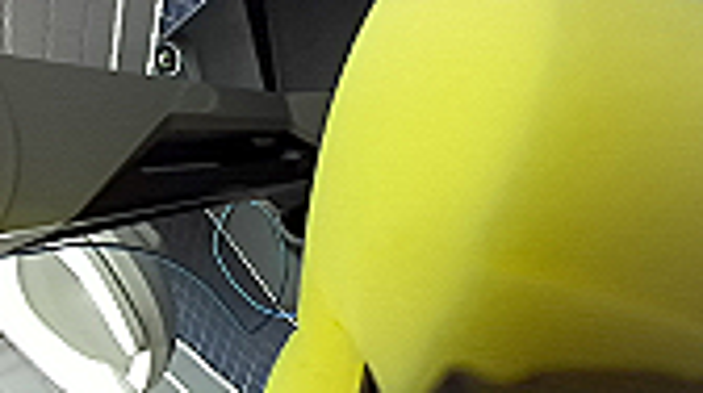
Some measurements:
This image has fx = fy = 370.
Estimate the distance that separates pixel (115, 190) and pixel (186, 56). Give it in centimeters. 50.5 cm.
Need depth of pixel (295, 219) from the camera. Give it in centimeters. 50.8 cm.
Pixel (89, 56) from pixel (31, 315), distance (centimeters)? 73.4 cm.
